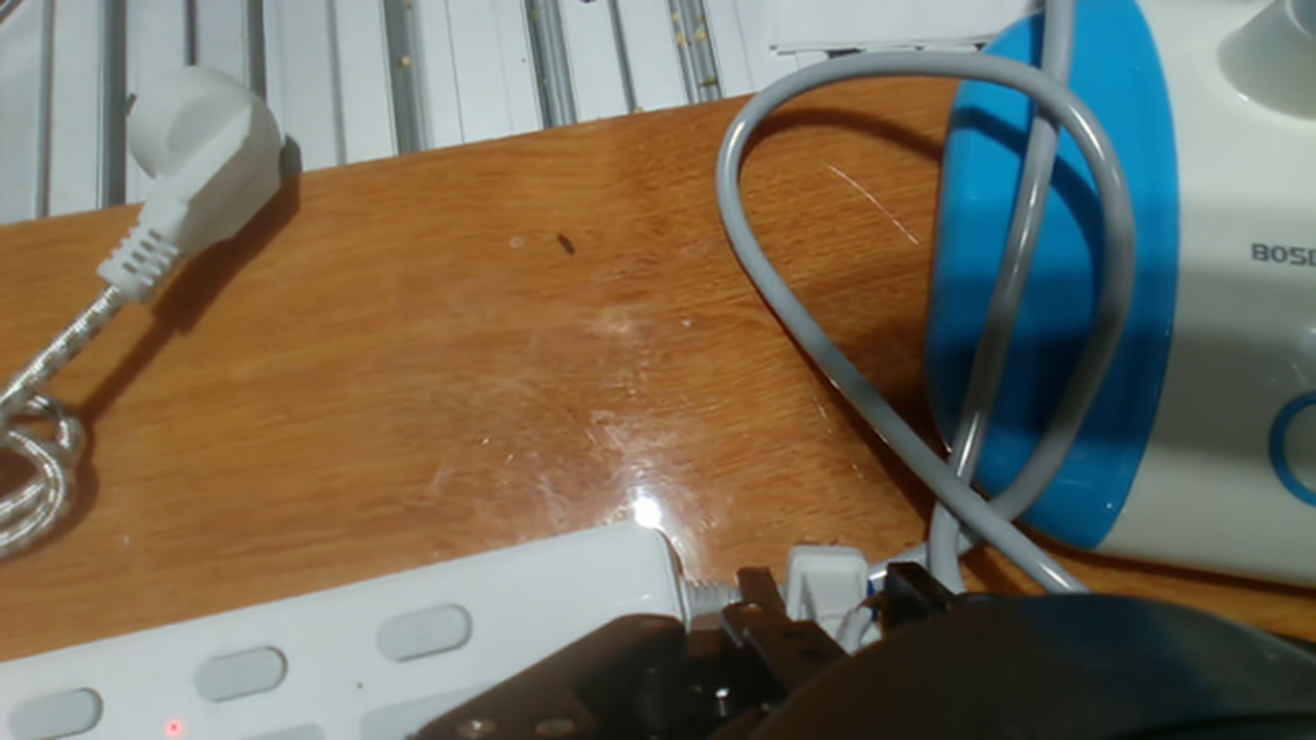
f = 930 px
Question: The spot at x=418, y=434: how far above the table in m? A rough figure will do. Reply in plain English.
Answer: Its height is 0.00 meters.

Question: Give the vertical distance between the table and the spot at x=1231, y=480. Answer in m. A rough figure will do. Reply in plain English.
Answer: It's 0.03 meters up.

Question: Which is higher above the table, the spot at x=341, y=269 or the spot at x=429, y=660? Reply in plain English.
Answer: The spot at x=429, y=660 is higher.

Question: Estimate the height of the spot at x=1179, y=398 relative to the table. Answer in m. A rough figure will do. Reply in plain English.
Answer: Its height is 0.03 meters.

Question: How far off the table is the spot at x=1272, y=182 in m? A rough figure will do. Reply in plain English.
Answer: Its height is 0.04 meters.

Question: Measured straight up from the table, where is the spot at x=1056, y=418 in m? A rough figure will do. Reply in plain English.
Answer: It's 0.03 meters up.

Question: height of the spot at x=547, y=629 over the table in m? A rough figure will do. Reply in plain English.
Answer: Its height is 0.03 meters.

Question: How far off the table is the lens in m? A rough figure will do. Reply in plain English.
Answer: It's 0.25 meters up.

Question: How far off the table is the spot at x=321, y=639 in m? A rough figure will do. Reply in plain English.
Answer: It's 0.03 meters up.

